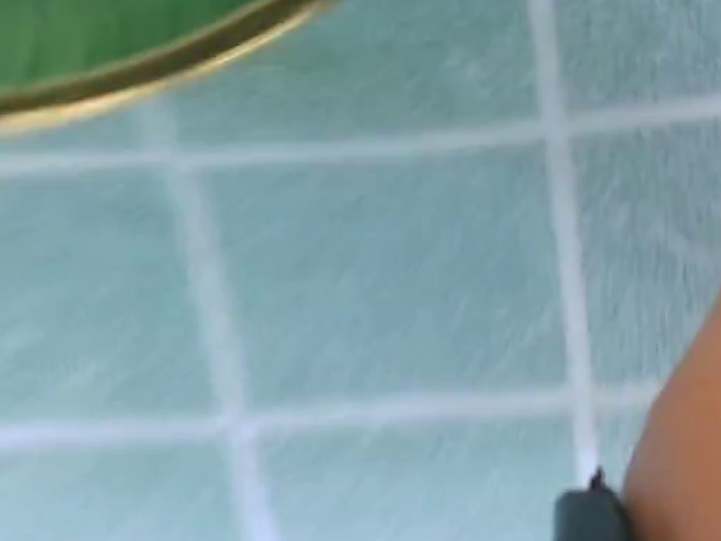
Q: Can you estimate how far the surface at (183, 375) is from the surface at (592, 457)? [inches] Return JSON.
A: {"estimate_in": 2.4}
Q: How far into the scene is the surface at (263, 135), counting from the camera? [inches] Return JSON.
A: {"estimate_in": 6.9}
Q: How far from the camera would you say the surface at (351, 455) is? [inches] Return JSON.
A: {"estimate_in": 7.7}
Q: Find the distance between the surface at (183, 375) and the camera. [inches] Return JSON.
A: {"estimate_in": 7.6}
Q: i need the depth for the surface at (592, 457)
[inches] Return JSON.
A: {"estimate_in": 7.5}
